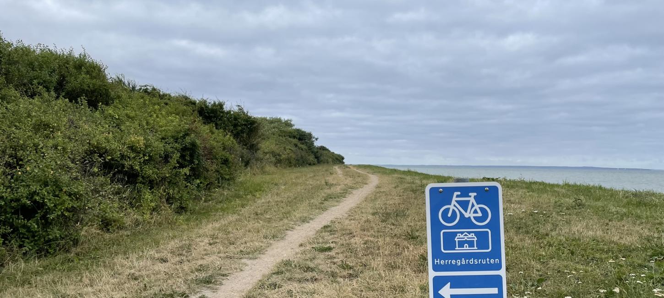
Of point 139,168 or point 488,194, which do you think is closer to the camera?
point 488,194

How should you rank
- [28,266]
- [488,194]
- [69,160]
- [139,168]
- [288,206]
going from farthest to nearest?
[288,206] > [139,168] > [69,160] > [28,266] > [488,194]

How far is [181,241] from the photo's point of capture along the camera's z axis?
6988 mm

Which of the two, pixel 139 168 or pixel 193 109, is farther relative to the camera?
pixel 193 109

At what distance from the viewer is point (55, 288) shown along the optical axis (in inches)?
182

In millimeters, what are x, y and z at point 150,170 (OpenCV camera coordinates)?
(-4481, 526, 9094)

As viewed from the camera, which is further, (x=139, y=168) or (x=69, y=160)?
(x=139, y=168)

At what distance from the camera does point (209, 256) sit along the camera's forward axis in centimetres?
602

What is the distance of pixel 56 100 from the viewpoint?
11.0m

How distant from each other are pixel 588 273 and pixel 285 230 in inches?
213

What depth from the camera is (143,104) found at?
49.8 ft

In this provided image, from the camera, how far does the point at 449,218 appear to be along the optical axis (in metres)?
2.33

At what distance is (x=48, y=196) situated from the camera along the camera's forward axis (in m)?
5.73

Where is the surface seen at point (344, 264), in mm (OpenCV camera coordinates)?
(184, 1690, 5387)

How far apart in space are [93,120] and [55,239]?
468cm

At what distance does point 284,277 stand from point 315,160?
176 ft

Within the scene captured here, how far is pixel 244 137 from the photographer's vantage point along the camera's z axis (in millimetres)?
26469

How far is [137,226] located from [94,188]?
51.3 inches

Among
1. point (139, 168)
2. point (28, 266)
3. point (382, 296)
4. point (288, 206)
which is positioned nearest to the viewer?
point (382, 296)

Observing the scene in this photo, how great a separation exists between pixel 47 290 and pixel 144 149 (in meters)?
4.97

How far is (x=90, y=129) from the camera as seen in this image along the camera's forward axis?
27.1 ft

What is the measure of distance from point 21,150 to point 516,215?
9.95m

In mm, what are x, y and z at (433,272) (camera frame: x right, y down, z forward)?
(640, 778, 2324)
